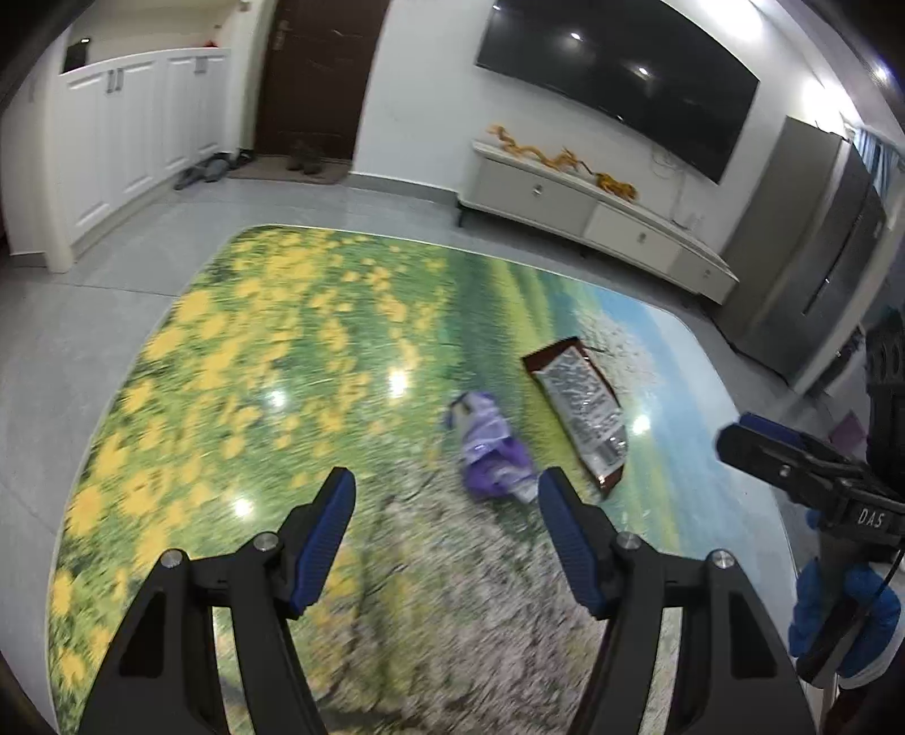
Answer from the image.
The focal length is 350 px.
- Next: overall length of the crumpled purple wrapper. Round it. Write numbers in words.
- Two inches
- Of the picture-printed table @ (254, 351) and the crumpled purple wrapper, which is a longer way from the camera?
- The picture-printed table
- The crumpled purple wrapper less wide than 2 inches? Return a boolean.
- True
